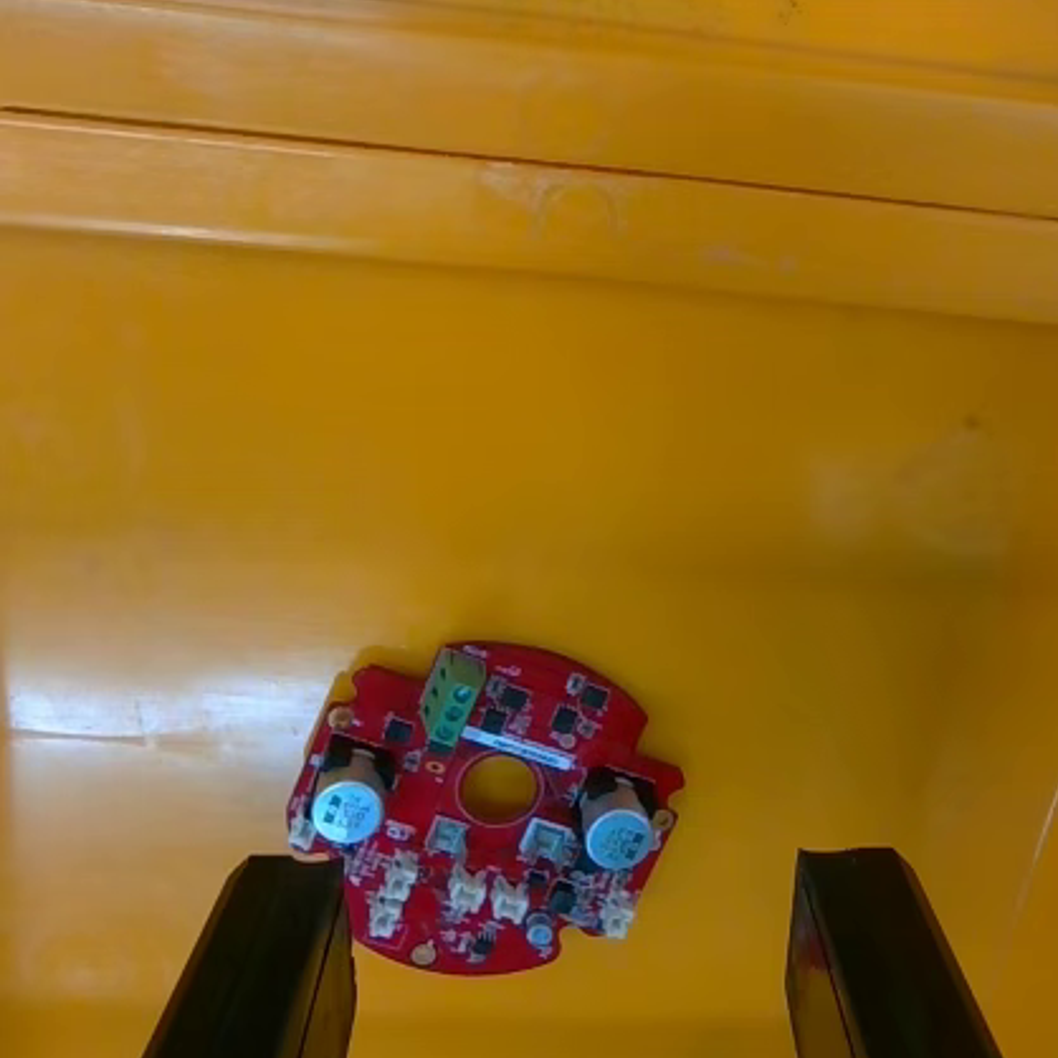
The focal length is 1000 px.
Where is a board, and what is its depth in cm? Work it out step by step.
Pixel: (487, 806)
Endpoints: (313, 741), (649, 875)
Size in the image = √((649 - 313)² + (875 - 741)²) = 362 px
Actual size ≈ 9.1 cm
Depth = focal length · actual size / size in the image = 1000 · 9.1 / 362 = 25.1 cm
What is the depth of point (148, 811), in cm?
24.9
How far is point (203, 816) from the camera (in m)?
0.250
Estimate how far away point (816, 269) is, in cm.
14.1
